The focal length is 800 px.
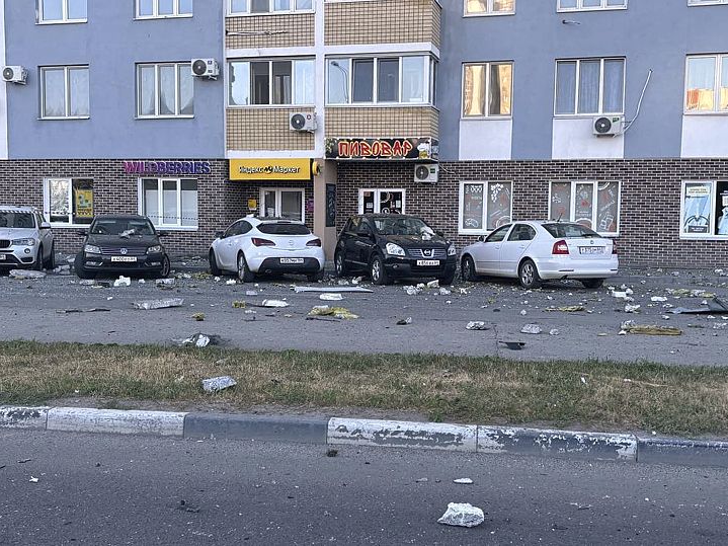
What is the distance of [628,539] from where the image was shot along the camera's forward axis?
4.28 meters

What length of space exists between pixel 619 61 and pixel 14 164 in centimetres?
1780

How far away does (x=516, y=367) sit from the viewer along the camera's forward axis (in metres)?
7.68

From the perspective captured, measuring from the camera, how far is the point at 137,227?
1817cm

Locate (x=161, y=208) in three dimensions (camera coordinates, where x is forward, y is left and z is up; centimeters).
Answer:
(2404, 606, 194)

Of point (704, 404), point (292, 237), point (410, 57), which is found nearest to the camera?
point (704, 404)

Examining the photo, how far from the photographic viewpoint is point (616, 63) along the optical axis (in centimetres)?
2142

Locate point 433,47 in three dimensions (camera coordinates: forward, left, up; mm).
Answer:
(21592, -1874, 6059)

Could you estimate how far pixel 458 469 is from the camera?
17.6ft

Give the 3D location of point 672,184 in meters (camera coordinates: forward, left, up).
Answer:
(21.20, -8.12, 2.32)

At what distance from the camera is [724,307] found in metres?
12.8

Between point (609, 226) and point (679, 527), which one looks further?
point (609, 226)

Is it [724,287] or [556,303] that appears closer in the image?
[556,303]

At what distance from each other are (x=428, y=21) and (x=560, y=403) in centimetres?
1677

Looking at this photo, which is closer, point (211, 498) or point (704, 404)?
point (211, 498)

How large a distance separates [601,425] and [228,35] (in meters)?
19.3

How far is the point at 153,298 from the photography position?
13710 millimetres

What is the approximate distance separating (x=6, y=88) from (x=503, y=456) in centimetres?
2279

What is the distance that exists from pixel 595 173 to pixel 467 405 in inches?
656

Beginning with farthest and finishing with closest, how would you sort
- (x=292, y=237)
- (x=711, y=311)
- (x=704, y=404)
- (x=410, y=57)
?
(x=410, y=57)
(x=292, y=237)
(x=711, y=311)
(x=704, y=404)

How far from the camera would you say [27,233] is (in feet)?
59.0

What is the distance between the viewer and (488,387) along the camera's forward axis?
22.5 feet

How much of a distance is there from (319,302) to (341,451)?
7.97 m
